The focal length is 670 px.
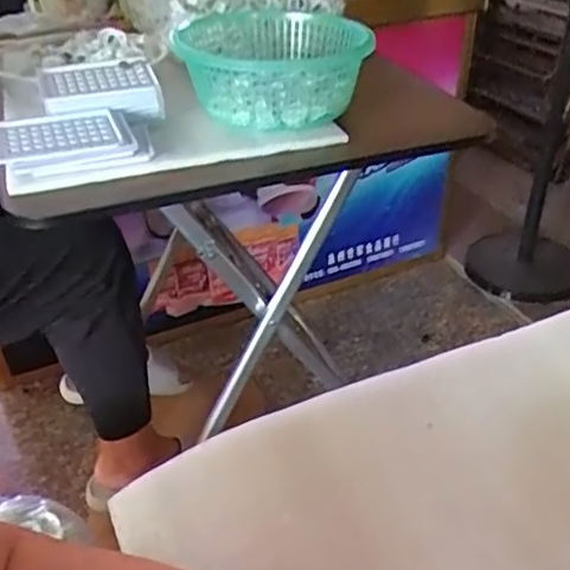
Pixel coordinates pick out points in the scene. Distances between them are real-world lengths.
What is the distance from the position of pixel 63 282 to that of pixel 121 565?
1.928 feet

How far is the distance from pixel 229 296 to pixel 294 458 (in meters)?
1.225

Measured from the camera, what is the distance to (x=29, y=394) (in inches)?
54.88

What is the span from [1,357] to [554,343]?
48.99 inches

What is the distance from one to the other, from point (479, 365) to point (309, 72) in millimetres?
483

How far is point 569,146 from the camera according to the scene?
2.099 m

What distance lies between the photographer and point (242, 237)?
147.7 cm

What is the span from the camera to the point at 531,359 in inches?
14.92

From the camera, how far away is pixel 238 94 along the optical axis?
0.776 meters

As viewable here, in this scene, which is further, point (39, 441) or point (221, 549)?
point (39, 441)

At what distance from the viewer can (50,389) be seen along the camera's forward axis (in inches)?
54.18

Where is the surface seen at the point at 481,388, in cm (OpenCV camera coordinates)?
(11.2, 5.9, 37.2)

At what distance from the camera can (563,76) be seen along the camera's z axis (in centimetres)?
186.7

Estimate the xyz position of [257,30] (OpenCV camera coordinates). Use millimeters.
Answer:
(-39, -366, 974)

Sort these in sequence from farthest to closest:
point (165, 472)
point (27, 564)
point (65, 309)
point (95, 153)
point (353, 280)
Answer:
point (353, 280)
point (65, 309)
point (95, 153)
point (165, 472)
point (27, 564)

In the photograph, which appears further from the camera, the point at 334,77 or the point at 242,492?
the point at 334,77

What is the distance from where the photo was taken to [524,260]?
1743 millimetres

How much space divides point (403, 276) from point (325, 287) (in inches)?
8.44

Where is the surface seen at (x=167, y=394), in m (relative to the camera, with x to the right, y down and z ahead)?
(-0.230, 0.215, 1.316)

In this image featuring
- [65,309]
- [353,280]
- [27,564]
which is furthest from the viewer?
[353,280]

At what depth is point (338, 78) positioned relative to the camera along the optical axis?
78.7 centimetres

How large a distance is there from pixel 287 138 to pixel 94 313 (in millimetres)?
341

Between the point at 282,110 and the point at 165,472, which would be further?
the point at 282,110
